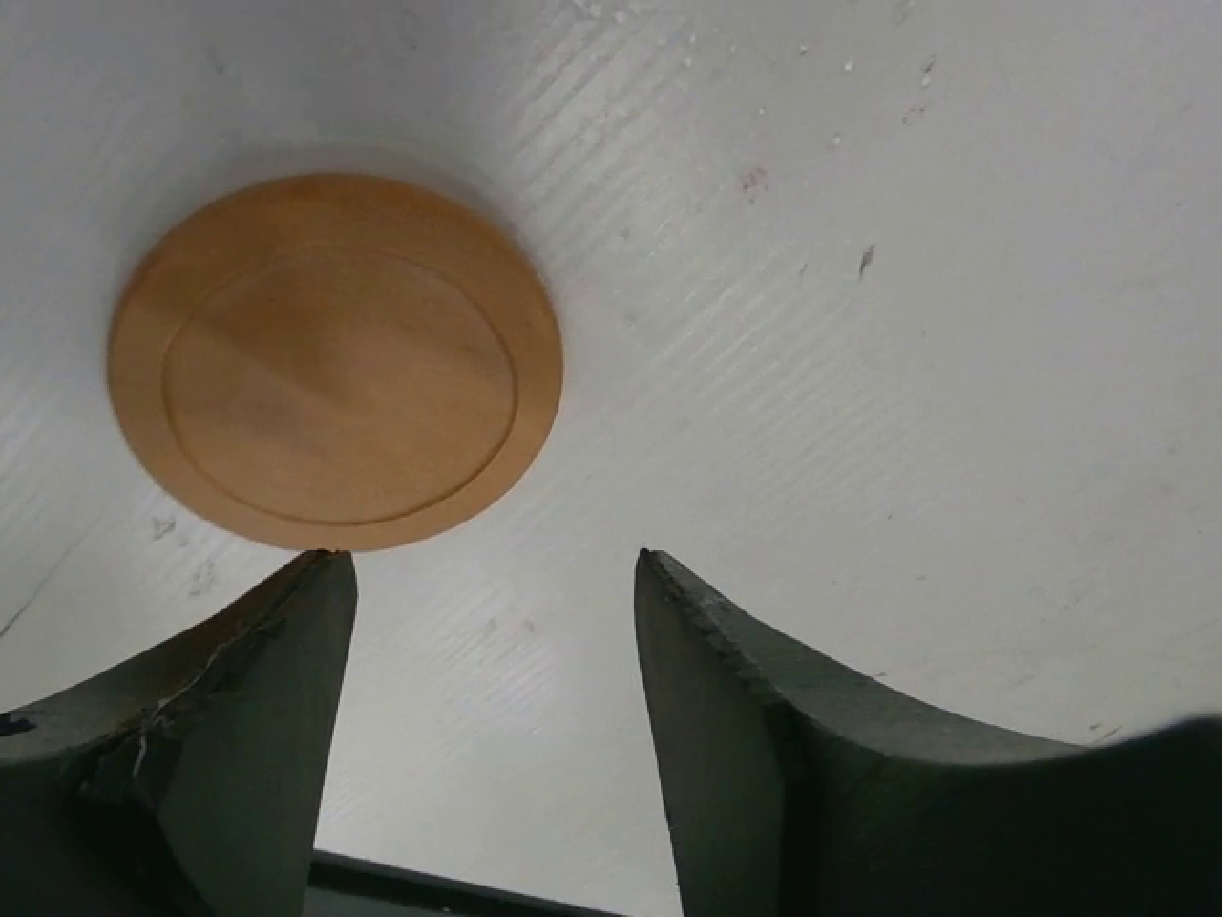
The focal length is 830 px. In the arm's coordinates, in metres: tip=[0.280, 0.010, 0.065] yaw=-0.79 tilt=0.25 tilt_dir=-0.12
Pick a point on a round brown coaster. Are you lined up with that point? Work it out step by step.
Round brown coaster: pixel (337, 335)
Spot straight below the gripper: (453, 418)
Gap right in the image ≈ -0.022 m
Gap up in the image ≈ 0.023 m
Image right, in the arm's axes = (cos(yaw), sin(yaw)) = (cos(-0.79), sin(-0.79)) = (0.704, -0.710)
Image up, in the arm's axes = (-sin(yaw), cos(yaw)) = (0.710, 0.704)
Move = gap right × image right + gap up × image up = -0.022 × (0.704, -0.710) + 0.023 × (0.710, 0.704) = (0.001, 0.032) m
Target = tip + move = (0.280, 0.010) + (0.001, 0.032) = (0.281, 0.042) m
Distance to move = √(0.001² + 0.032²) = 0.032 m
Lined up (within 0.02 m)? 0.032 ≥ 0.02, so no
